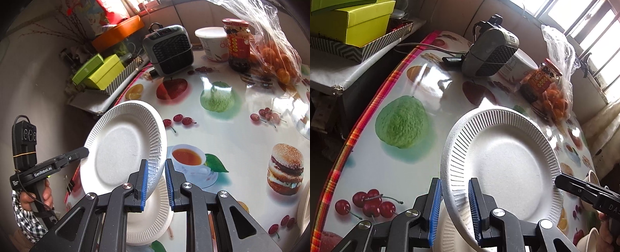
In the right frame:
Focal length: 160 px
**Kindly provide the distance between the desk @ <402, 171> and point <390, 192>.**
31 mm

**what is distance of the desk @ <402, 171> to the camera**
169 mm

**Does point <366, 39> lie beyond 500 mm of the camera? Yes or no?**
no

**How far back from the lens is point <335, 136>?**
369 mm

